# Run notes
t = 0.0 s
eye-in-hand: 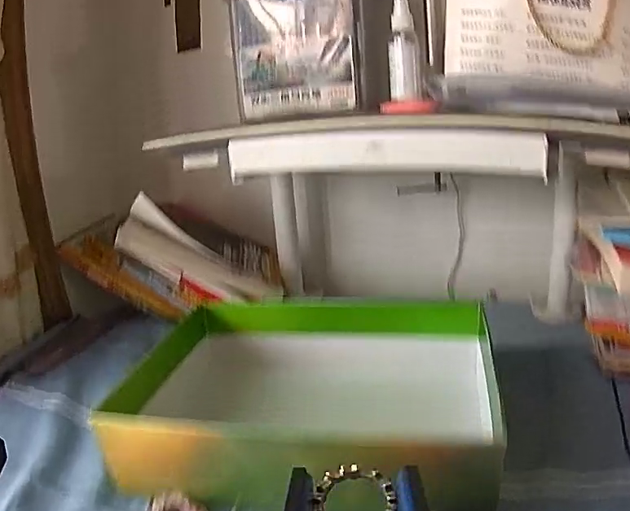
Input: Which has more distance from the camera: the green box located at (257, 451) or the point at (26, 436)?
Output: The point at (26, 436).
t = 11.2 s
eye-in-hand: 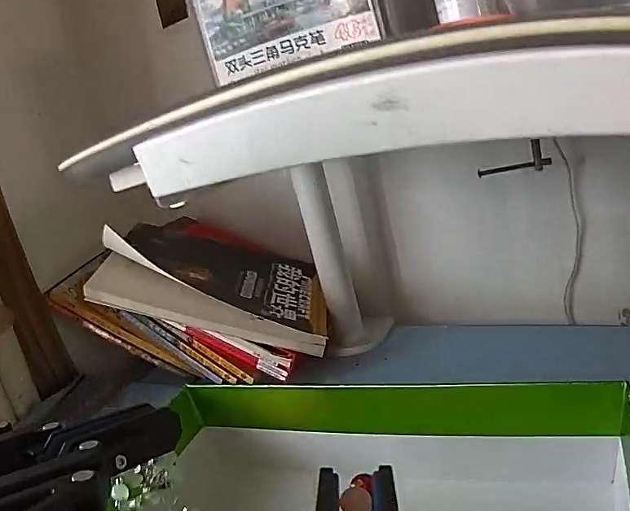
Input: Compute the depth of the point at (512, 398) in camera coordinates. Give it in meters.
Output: 0.233 metres.
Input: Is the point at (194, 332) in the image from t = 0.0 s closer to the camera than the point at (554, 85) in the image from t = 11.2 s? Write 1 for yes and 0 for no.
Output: 0
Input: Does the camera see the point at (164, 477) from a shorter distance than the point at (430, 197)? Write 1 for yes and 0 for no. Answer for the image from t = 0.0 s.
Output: 1
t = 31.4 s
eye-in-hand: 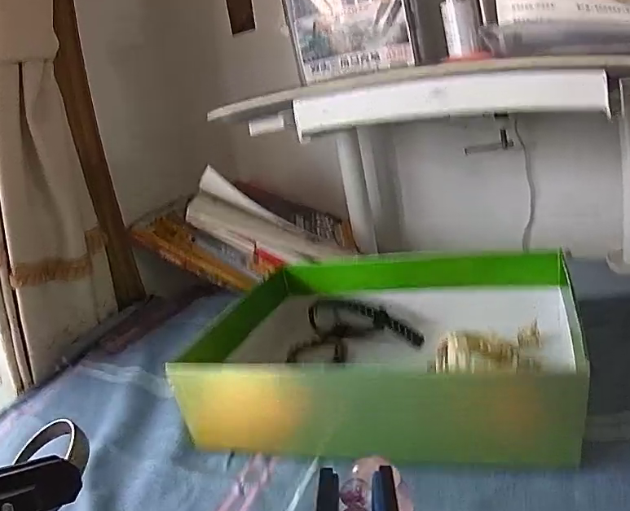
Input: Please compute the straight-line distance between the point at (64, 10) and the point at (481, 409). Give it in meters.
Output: 0.679 metres.
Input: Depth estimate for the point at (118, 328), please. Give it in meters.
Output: 0.627 metres.
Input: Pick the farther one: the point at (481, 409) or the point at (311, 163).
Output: The point at (311, 163).
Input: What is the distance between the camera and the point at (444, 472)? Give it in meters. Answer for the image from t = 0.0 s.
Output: 0.260 metres.
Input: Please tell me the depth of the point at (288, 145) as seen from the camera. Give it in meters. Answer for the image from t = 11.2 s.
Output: 0.182 metres.
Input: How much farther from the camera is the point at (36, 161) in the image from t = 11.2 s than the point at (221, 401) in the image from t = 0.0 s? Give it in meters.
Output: 0.073 metres.
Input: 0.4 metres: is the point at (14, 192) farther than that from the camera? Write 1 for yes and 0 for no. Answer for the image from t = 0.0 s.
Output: 1
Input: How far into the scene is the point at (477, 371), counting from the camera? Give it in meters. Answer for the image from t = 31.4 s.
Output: 0.252 metres.
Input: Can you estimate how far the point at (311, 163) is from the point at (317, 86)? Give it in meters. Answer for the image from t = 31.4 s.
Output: 0.326 metres.
